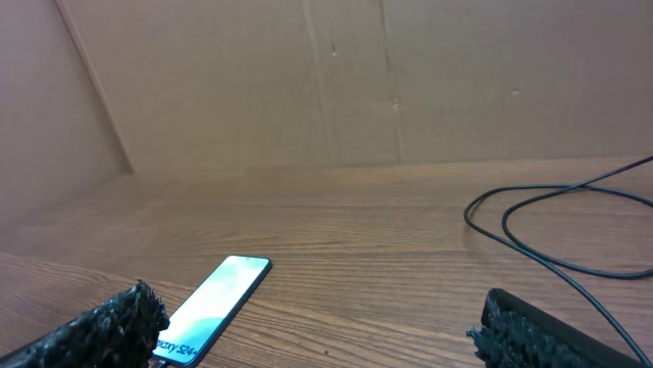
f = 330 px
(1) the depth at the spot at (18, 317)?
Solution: Approximately 17.9 inches
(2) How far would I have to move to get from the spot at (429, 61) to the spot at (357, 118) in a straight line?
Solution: Approximately 6.4 inches
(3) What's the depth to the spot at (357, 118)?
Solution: Approximately 25.2 inches
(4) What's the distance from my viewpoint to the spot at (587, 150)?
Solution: Approximately 20.1 inches
